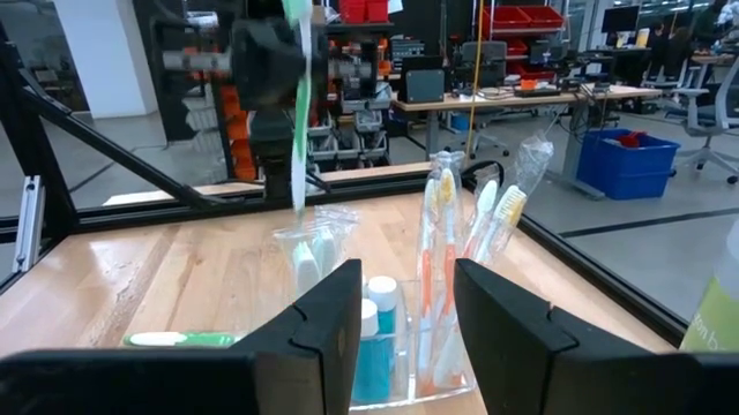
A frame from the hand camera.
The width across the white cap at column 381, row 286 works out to 2.2 cm.
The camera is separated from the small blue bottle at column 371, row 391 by 30.3 cm.
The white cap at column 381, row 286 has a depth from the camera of 30.4 cm.
